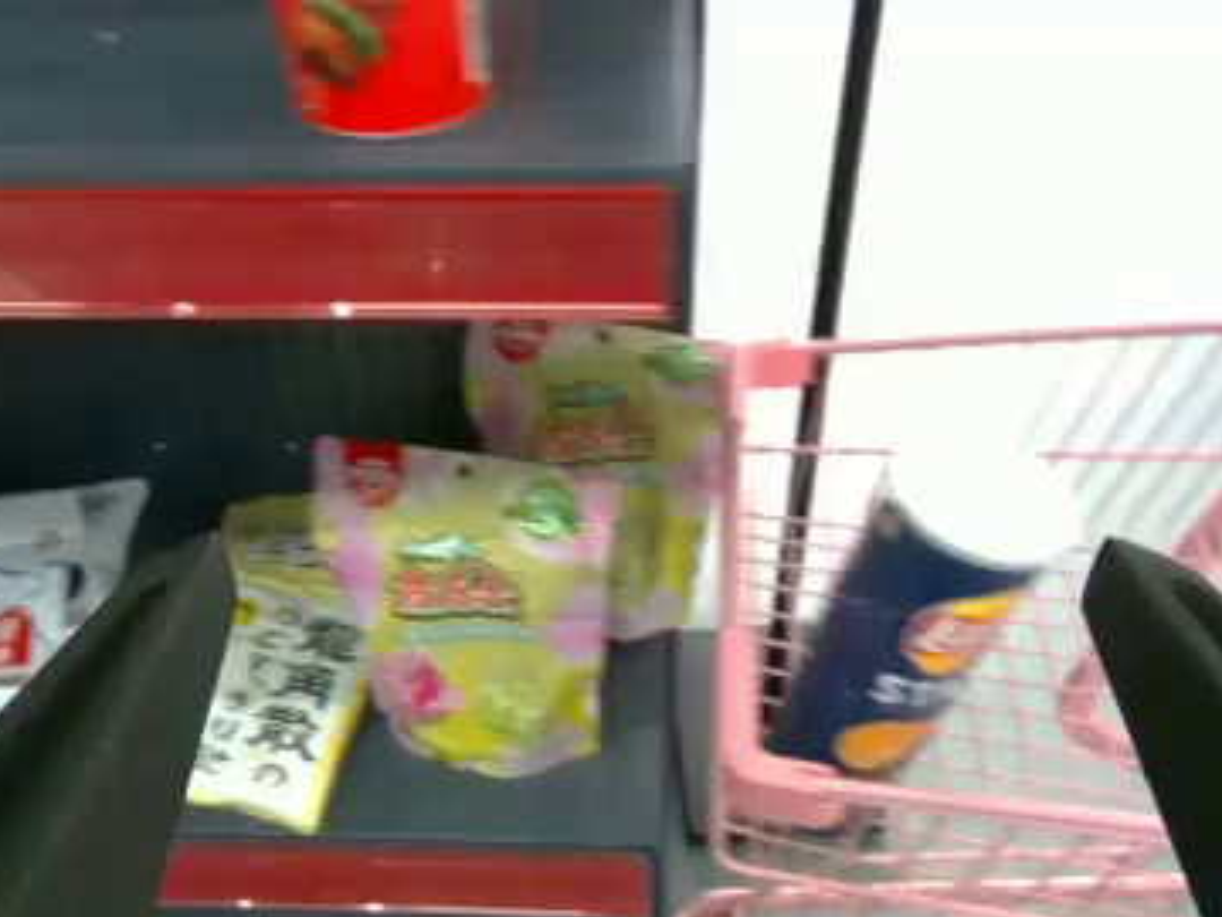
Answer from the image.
[request] Tell me how wide the white lid located at (986, 497) is. Measure in inches. Leave out the unit.
[reply] 2.7
[request] Looking at this photo, what's the depth of the white lid located at (986, 497), in inches? Leave out the unit.
[reply] 16.2
